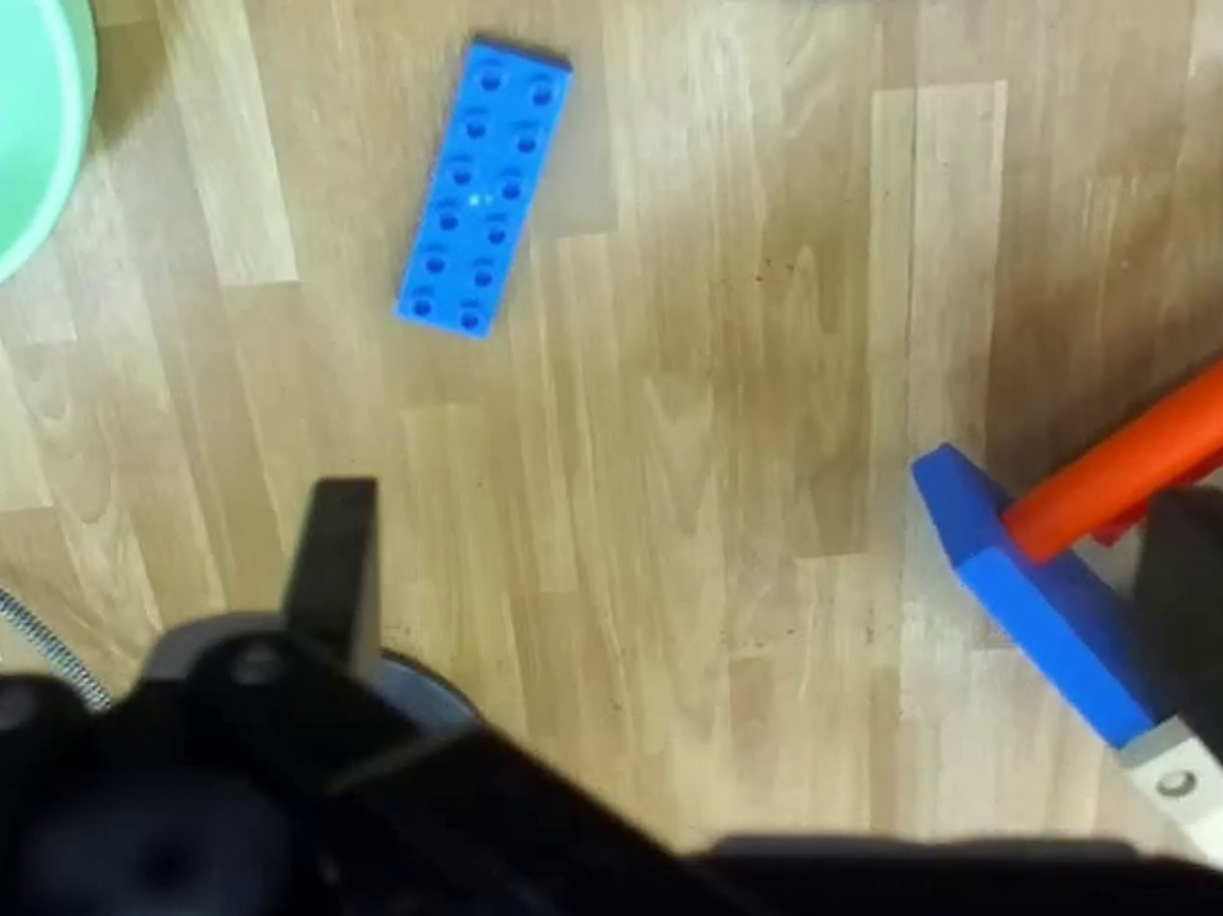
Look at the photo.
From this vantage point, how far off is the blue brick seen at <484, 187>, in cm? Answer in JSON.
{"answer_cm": 44.1}

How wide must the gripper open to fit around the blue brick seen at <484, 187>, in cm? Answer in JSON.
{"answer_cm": 3.3}

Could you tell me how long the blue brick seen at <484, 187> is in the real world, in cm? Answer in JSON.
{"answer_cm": 9.8}

